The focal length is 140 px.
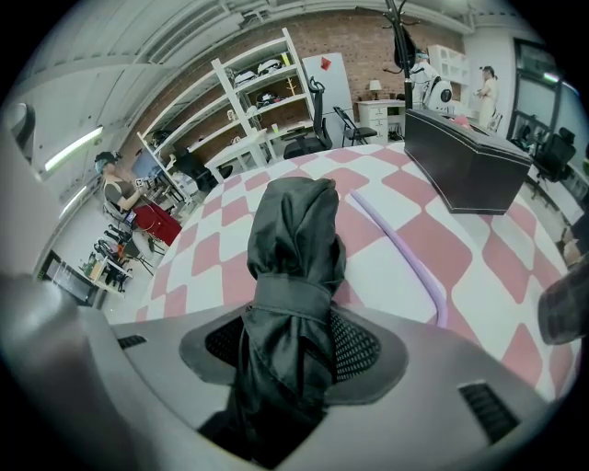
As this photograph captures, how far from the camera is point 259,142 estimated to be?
1.34 metres

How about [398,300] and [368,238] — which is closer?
[398,300]

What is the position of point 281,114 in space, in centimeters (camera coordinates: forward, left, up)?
(205.3, 23.3, 215.5)

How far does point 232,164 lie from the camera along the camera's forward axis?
2.41 metres

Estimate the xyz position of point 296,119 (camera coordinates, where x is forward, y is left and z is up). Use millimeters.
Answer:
(2116, -49, 2094)

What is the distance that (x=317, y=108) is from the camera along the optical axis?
112.0 centimetres

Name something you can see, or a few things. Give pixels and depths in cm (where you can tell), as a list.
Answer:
- pale lilac strip [406,250]: 11.4 cm
- folded black umbrella [294,246]

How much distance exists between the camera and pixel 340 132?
1824mm

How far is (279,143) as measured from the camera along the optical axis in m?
2.38

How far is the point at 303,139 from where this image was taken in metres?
1.29

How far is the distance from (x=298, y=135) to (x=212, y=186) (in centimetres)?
152.8

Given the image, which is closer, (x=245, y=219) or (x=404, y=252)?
(x=404, y=252)

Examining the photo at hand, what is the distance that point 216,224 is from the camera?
10.45 inches

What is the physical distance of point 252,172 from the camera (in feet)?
1.31

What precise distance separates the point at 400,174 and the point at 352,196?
104mm

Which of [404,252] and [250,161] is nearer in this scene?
[404,252]

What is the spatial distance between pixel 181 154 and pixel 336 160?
258.3 centimetres

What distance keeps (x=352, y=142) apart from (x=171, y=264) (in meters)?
2.04
